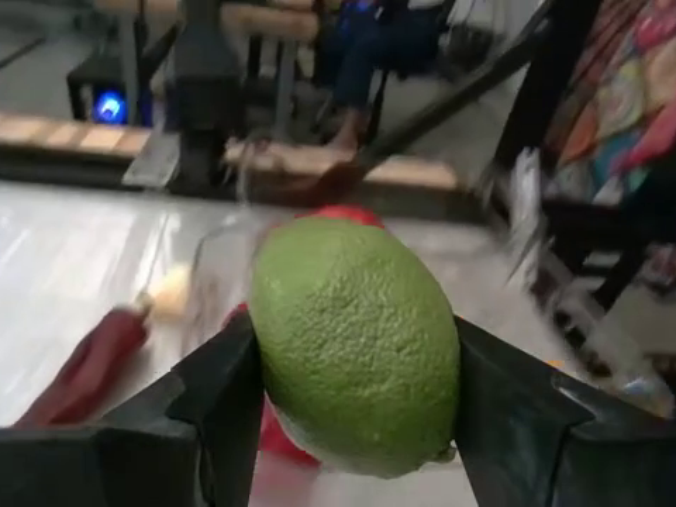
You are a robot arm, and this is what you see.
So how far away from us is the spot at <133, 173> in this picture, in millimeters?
511 mm.

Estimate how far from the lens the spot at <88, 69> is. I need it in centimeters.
187.1 cm.

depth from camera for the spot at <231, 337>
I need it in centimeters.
8.9 cm.

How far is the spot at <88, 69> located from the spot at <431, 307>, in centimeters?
222.8 cm.

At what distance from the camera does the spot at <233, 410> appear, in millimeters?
71 mm.

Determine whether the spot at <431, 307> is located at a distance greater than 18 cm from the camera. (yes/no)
No.

